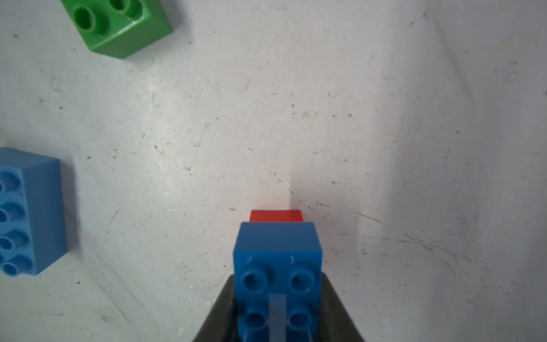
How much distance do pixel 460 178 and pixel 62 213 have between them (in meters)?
0.250

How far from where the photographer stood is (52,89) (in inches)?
4.29

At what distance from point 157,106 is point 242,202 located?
0.070m

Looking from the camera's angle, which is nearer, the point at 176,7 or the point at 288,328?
the point at 288,328

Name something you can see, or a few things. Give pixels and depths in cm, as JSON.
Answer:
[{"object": "blue brick", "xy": [277, 252], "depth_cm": 7.1}]

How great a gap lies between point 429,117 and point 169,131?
148 millimetres

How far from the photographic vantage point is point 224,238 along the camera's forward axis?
0.449 ft

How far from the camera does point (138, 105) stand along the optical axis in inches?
4.39

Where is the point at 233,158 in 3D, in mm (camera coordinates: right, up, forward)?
(-24, 7, 121)

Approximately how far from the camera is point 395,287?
0.150m

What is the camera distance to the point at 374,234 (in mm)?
137

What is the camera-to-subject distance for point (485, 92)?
11.1 cm

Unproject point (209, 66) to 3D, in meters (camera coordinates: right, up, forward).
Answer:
(-0.033, 0.051, 0.106)

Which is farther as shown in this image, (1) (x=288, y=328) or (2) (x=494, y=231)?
(2) (x=494, y=231)

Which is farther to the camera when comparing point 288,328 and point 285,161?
point 285,161

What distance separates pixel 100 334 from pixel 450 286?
0.888ft

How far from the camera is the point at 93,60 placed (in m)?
0.105

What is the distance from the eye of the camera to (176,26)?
0.331ft
